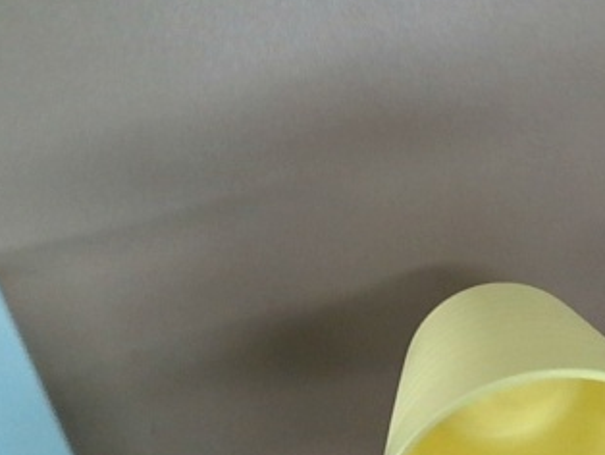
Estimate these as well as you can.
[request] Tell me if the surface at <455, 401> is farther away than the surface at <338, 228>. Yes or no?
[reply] no
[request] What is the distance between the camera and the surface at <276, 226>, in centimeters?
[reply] roughly 28.4 centimetres
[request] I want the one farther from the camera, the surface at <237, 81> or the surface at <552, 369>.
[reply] the surface at <237, 81>
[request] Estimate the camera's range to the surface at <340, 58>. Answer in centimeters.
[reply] roughly 26.6 centimetres
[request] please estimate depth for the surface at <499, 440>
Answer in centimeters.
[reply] roughly 24.9 centimetres
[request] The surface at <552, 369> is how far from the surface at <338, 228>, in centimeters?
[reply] roughly 14.7 centimetres
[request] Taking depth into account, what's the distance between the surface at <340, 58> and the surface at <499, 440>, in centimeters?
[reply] roughly 14.4 centimetres
